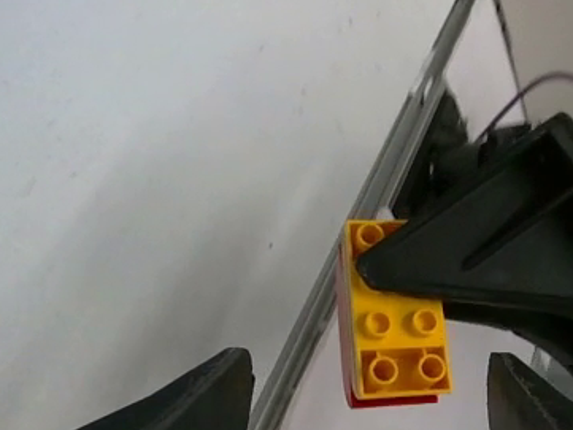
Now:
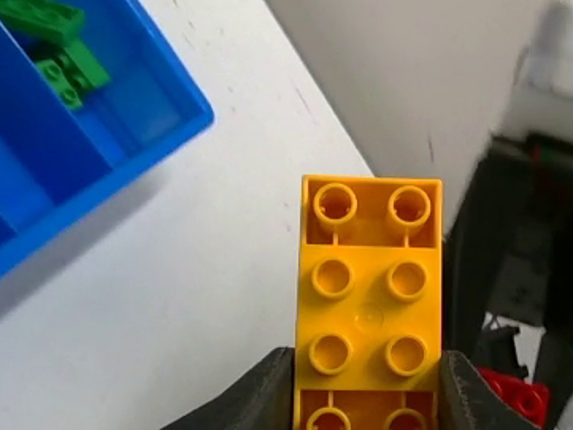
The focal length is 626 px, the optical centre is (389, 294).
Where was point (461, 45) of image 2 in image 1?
out of view
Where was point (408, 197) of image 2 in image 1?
moved
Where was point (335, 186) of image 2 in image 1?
moved
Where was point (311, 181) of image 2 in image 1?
moved
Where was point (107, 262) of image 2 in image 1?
out of view
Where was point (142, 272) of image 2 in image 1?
out of view
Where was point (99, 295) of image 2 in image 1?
out of view
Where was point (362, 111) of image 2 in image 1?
out of view
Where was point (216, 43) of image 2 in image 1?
out of view
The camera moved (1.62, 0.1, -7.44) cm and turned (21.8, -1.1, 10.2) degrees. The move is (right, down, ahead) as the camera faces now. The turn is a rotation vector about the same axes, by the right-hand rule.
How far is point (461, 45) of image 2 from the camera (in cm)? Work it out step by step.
Same point in image 1: out of view, so can't triangulate
Depth by eye ≈ 80.2 cm
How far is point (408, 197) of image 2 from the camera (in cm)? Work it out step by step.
Same point in image 1: it moved, so can't triangulate
Depth by eye ≈ 13.5 cm
